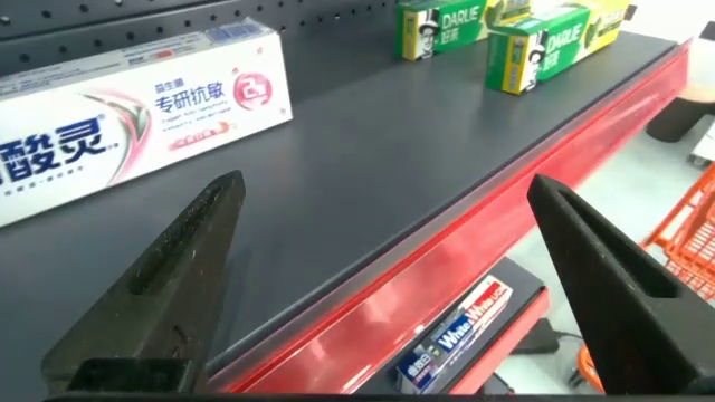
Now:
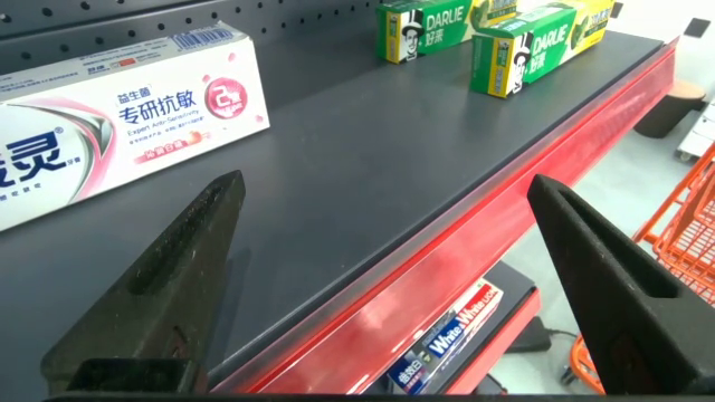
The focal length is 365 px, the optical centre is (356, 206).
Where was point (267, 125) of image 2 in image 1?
[290, 117]
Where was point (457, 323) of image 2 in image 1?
[466, 319]
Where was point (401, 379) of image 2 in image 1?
[410, 372]
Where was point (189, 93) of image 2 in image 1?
[219, 84]
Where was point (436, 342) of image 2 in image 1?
[445, 337]
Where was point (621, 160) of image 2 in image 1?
[632, 162]
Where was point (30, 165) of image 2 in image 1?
[75, 149]
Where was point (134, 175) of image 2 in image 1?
[166, 161]
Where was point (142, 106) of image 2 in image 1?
[176, 96]
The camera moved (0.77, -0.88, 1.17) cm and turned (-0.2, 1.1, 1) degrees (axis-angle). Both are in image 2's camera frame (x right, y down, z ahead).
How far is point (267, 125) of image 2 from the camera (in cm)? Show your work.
Same point in image 1: (290, 117)
Lens distortion: small
Corrected for the turn = (290, 117) rotated by (0.2, -1.1, -1) degrees = (281, 117)
Shift in x = 281 - 267 = 14 px
Pixels from centre = 281 - 356 = -75 px
Depth = (focal length × move right - pixels from centre × move ahead) / shift = (365 × 0.77 - (-75) × 1.17) / 14 = (281.05 - (-87.75)) / 14 = 368.8 / 14 = 26.3 cm
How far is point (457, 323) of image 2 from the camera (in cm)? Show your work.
Same point in image 1: (466, 319)
Lens distortion: small
Corrected for the turn = (466, 319) rotated by (0.2, -1.1, -1) degrees = (460, 315)
Shift in y = 315 - 323 = -8 px, too small to triangulate
Depth by eye ≈ 52.8 cm
